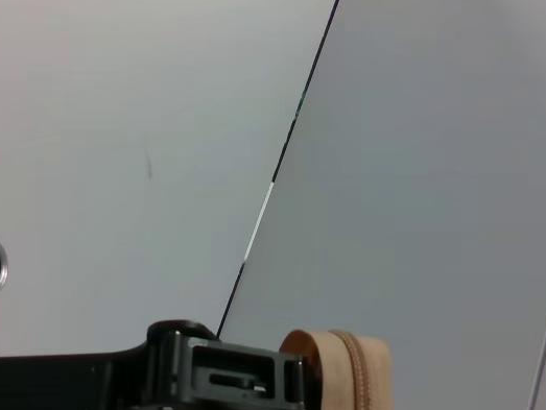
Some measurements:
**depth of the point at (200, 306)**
The estimated depth of the point at (200, 306) from the camera is 81.0 cm.

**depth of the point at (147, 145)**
The estimated depth of the point at (147, 145) from the camera is 75.8 cm.

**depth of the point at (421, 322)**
The estimated depth of the point at (421, 322) from the camera is 62.1 cm.

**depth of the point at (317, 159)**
The estimated depth of the point at (317, 159) from the camera is 81.7 cm.

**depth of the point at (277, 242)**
The estimated depth of the point at (277, 242) from the camera is 81.5 cm.

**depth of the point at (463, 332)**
The estimated depth of the point at (463, 332) from the camera is 58.7 cm.

